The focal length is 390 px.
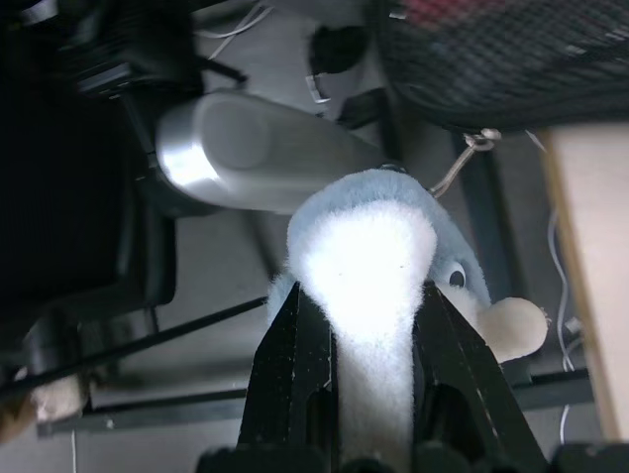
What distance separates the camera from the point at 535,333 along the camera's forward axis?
108 millimetres

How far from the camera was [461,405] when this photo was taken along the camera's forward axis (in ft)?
0.205

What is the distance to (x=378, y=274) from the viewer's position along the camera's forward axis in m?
0.073

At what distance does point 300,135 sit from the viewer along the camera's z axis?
1.114ft

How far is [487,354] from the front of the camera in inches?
2.71

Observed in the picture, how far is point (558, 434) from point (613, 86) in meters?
0.890

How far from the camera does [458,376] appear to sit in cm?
6.4

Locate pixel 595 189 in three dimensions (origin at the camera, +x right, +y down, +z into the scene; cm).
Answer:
(11.6, -1.9, 16.0)

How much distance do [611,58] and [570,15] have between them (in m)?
0.021

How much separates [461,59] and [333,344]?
5.23 inches

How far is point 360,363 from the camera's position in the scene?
7.0 centimetres

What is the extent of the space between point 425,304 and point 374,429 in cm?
2.4

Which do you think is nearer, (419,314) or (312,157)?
(419,314)

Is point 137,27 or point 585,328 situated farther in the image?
point 137,27

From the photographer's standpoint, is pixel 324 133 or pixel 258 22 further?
pixel 258 22

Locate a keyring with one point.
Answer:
(471,149)

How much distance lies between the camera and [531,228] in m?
0.804

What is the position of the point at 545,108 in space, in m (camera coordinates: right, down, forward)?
(0.092, -0.051, 0.156)

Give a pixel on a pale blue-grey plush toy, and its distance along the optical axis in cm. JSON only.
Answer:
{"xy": [366, 238], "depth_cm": 7.4}
